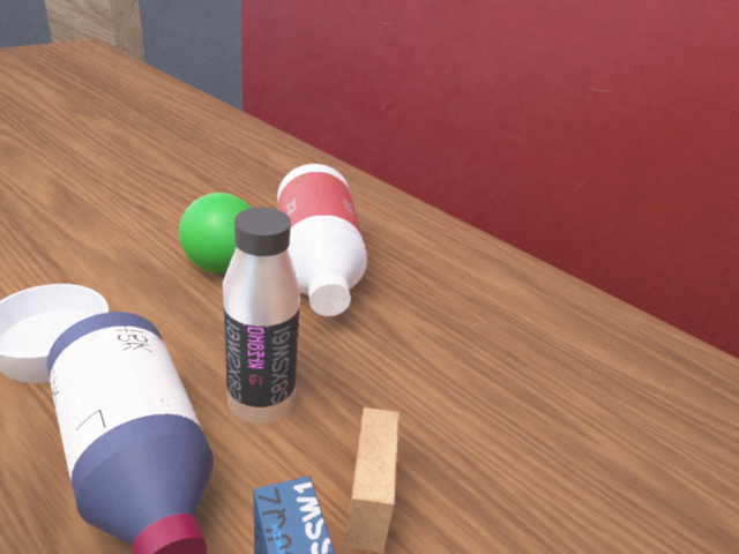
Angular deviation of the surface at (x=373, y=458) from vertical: 90°
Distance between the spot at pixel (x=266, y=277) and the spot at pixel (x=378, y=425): 10.2 centimetres
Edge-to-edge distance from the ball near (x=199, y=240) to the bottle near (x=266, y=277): 10.3 centimetres
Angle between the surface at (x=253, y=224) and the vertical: 90°
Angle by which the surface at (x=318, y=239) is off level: 37°
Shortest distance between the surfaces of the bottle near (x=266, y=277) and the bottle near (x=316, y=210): 4.8 centimetres
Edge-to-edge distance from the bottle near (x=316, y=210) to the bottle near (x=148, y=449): 10.6 centimetres
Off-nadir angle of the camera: 55°
